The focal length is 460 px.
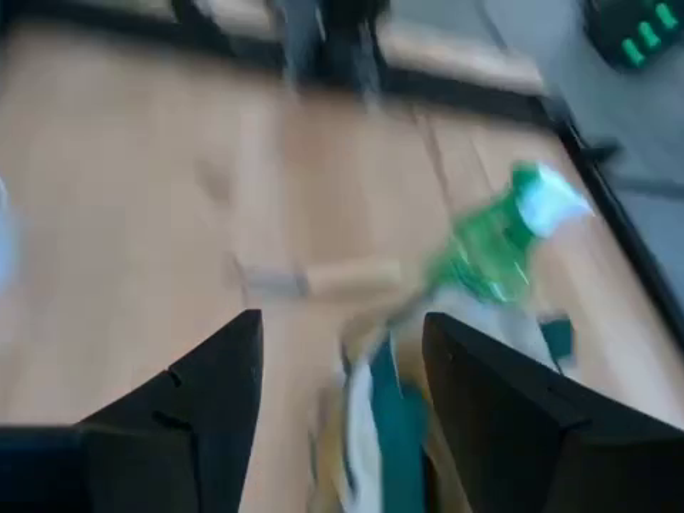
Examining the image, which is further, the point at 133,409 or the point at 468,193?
the point at 468,193

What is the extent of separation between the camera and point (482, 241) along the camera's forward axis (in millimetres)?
417

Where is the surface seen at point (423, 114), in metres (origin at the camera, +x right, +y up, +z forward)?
(0.108, 0.190, 0.625)

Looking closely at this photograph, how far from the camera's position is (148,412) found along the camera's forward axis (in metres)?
0.06

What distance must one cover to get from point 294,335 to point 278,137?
0.24 m

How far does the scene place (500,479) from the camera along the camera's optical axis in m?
0.08

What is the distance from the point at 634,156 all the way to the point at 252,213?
9.140ft

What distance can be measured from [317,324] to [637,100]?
11.125ft

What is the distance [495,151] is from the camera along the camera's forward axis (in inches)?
24.72

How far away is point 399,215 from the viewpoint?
19.65 inches

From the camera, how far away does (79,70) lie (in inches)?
18.37

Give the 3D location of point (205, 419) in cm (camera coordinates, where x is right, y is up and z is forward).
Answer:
(-1.9, -2.2, 6.1)

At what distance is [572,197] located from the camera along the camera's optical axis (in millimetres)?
356

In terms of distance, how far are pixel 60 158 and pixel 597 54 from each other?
368.4cm

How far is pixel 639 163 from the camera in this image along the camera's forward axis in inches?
101.90

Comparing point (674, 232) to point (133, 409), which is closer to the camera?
point (133, 409)

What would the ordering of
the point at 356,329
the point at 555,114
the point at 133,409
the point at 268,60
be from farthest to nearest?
the point at 555,114 → the point at 268,60 → the point at 356,329 → the point at 133,409

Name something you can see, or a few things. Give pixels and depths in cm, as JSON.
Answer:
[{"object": "spray bottle", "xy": [493, 242], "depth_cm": 40.7}]
